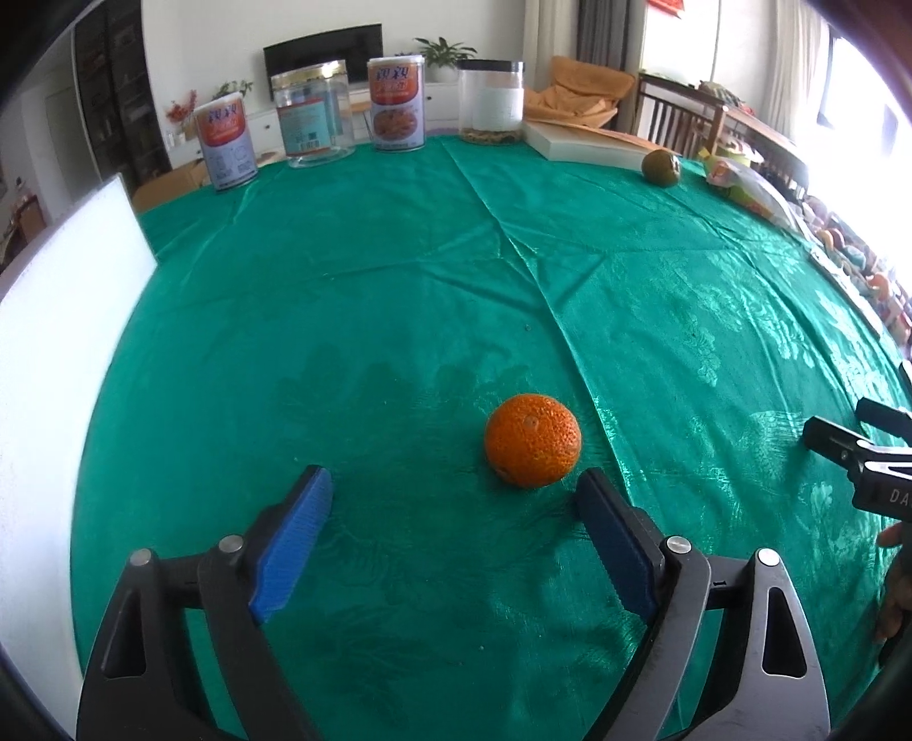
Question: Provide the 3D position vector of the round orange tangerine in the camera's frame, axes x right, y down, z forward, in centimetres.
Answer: (2.4, 1.9, 10.4)

